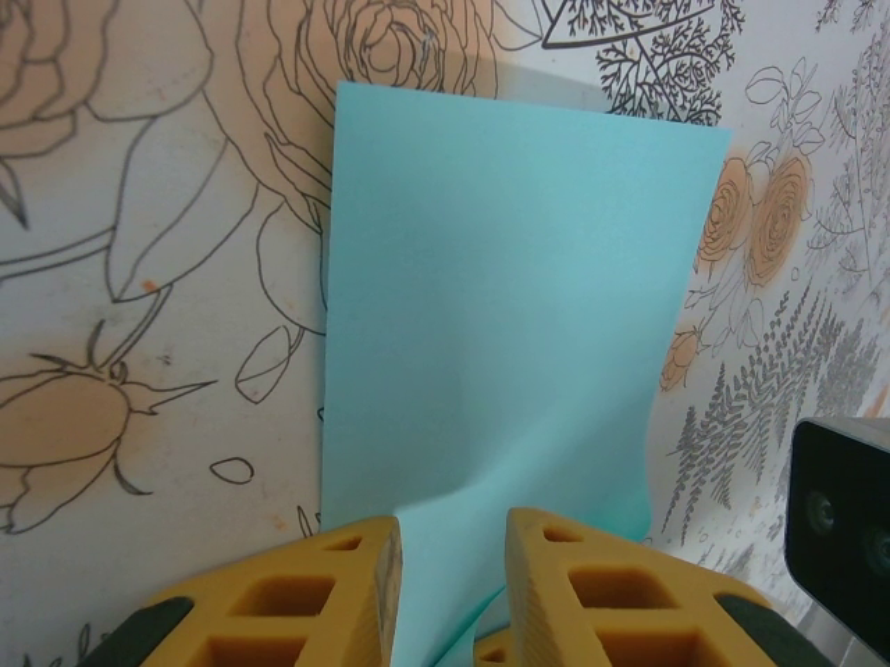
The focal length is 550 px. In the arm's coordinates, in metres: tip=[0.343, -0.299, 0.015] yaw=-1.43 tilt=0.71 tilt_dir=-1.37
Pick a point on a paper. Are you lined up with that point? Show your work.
Paper: at (515, 306)
Going straight down, the gripper lands at: (428, 519)
Error right in the picture ≈ 0.018 m
Error up in the picture ≈ 0.036 m
Picture right, in the arm's axes = (cos(yaw), sin(yaw)) = (cos(-1.43), sin(-1.43)) = (0.140, -0.990)
Picture up, in the arm's axes = (-sin(yaw), cos(yaw)) = (0.990, 0.140)
Move = error right × picture right + error up × picture up = 0.018 × (0.140, -0.990) + 0.036 × (0.990, 0.140) = (0.038, -0.013) m
Target = tip + move = (0.343, -0.299) + (0.038, -0.013) = (0.381, -0.312) m
Distance to move = √(0.038² + (-0.013)²) = 0.040 m
Lined up (within 0.02 m)? 0.040 ≥ 0.02, so no
